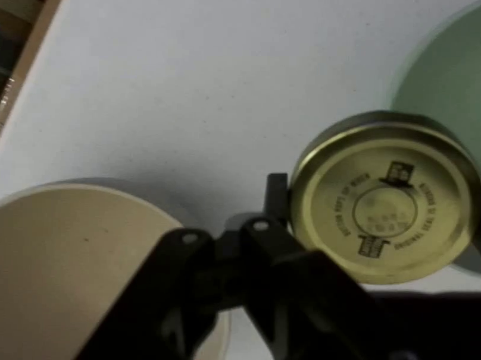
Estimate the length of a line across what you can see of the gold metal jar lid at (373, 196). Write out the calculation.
Real size ≈ 6.5 cm
Endpoints: (291, 185), (479, 211)
Apparent size = √((479 - 291)² + (211 - 185)²) = 190 px
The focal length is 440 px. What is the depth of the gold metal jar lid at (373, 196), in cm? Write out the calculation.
Distance = focal length · real size / apparent size = 440 · 6.5 / 190 = 15.1 cm
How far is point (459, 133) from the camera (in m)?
0.280
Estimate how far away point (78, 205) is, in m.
0.272
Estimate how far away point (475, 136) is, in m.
0.282
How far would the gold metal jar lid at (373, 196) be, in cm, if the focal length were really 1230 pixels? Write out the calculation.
Distance = focal length · real size / apparent size = 1230 · 6.5 / 190 = 42.1 cm
